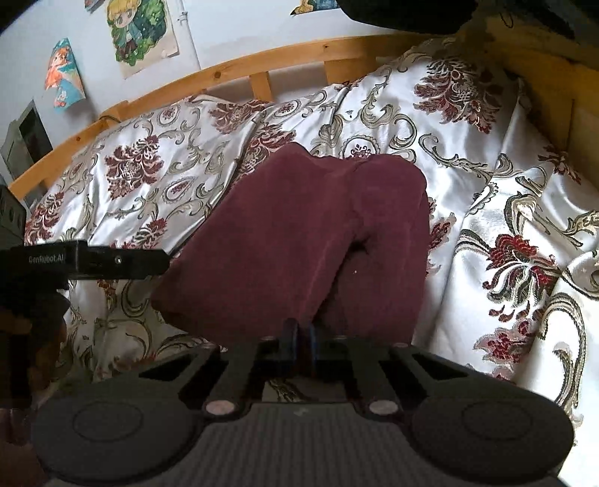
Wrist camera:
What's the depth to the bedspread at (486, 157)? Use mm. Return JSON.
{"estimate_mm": 263}
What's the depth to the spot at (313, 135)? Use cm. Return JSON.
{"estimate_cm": 41}
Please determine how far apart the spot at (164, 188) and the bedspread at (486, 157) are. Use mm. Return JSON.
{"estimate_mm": 518}
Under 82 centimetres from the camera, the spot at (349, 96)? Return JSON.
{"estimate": true}
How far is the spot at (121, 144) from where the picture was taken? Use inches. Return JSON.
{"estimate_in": 21}
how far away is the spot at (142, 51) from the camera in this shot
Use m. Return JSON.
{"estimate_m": 0.56}
